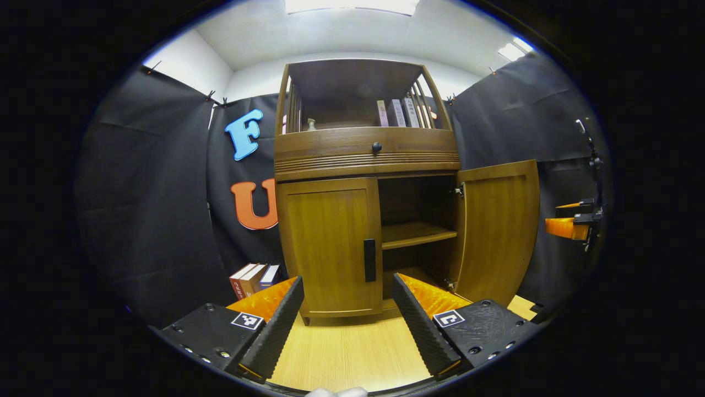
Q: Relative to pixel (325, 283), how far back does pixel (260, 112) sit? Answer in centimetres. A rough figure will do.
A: about 39 cm
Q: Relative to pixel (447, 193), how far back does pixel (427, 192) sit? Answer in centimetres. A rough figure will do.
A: about 16 cm
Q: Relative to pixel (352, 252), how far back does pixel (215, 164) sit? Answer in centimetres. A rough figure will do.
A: about 33 cm
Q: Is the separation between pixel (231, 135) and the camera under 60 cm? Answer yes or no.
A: no
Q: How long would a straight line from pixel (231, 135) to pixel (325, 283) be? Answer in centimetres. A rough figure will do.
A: about 103 cm
